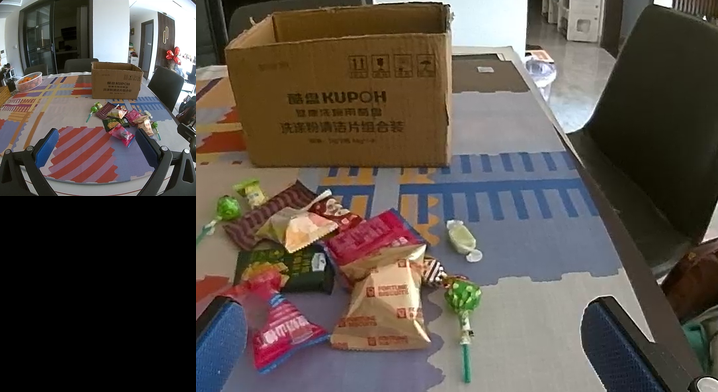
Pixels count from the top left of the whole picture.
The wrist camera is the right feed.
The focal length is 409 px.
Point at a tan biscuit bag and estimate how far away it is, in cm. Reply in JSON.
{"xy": [386, 310], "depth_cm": 25.8}
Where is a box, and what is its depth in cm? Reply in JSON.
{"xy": [343, 91], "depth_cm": 39.3}
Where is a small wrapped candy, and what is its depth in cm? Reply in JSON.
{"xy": [462, 237], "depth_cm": 33.6}
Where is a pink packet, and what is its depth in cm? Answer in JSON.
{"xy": [280, 327], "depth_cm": 25.1}
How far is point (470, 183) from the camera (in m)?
0.417
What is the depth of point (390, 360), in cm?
25.3
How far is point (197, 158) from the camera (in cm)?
49.0
